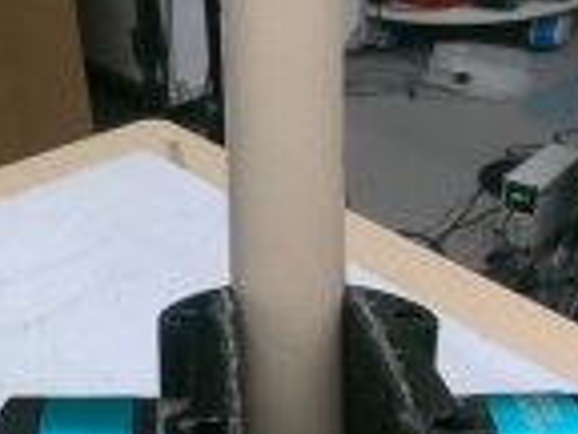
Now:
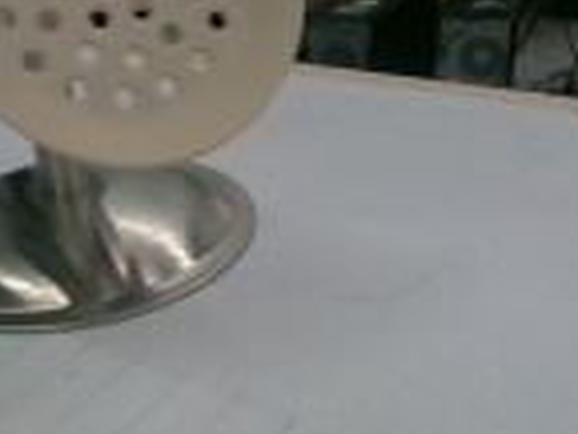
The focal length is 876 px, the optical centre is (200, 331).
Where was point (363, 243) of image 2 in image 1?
out of view
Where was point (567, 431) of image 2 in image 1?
out of view
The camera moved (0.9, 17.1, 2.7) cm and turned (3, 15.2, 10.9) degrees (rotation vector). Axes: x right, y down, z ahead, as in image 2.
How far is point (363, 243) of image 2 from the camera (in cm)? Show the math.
In image 1: out of view, so can't triangulate
Depth: about 32.2 cm
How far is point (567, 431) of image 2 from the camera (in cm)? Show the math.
In image 1: out of view, so can't triangulate
Depth: about 22.7 cm
